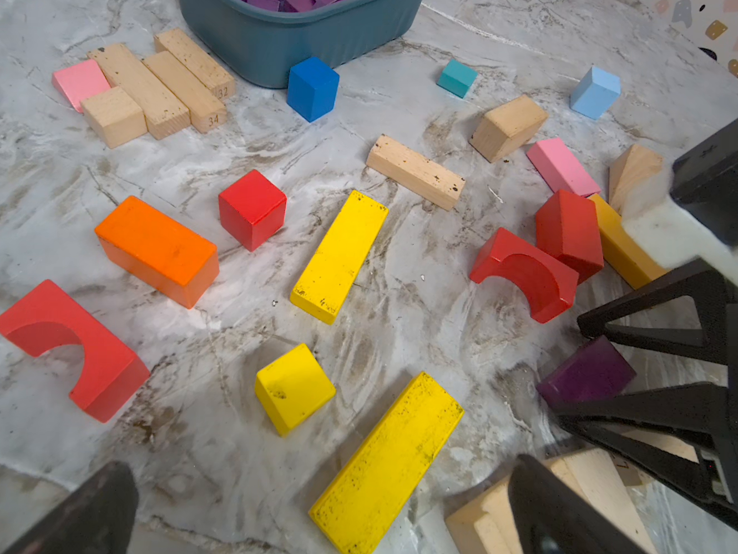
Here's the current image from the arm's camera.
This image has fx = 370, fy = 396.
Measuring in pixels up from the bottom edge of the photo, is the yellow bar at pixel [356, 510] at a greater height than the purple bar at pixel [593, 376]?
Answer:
no
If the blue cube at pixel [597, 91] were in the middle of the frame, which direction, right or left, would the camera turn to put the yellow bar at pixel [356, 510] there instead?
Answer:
left
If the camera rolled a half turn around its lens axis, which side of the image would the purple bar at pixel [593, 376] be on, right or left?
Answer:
left
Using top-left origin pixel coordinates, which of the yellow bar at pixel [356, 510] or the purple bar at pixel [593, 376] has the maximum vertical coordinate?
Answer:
the yellow bar
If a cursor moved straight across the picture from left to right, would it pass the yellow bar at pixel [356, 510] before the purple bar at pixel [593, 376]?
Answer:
yes
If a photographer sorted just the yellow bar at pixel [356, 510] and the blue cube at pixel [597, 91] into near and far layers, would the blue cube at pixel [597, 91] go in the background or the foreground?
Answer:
the background
